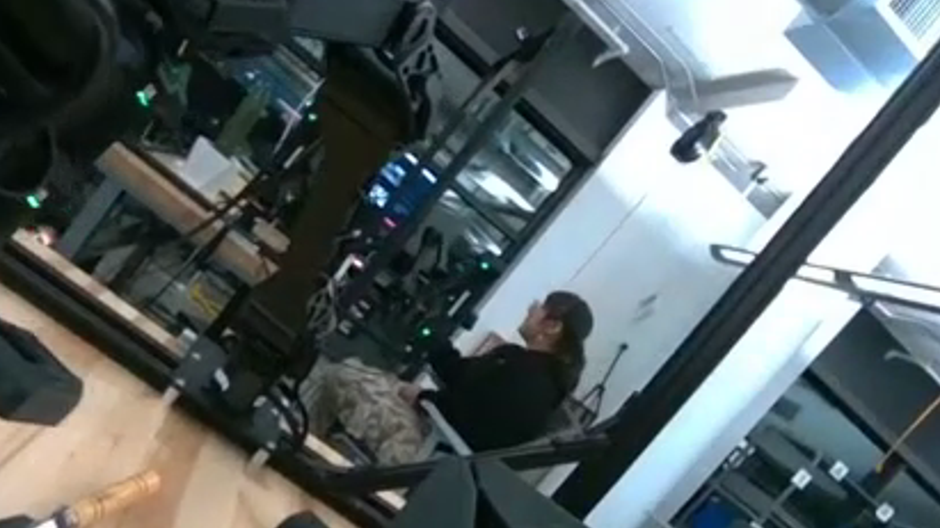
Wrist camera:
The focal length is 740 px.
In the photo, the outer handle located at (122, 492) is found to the left of the gripper.
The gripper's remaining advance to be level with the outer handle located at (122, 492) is 0.335 meters.
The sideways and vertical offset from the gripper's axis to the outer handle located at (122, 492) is 0.199 meters to the left and 0.188 meters down.
